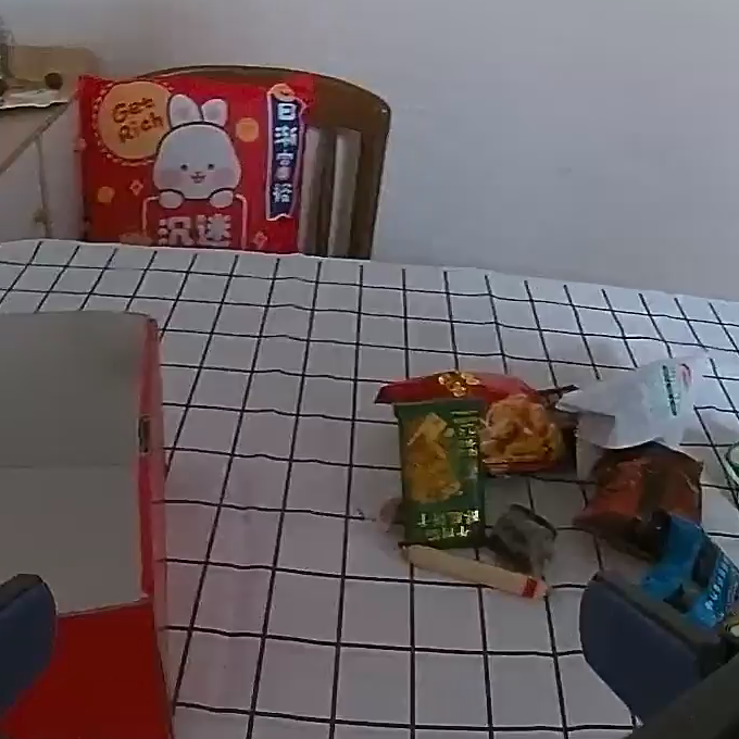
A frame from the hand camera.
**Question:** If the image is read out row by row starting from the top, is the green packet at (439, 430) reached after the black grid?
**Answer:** no

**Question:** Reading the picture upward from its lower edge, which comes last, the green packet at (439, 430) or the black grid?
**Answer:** the green packet

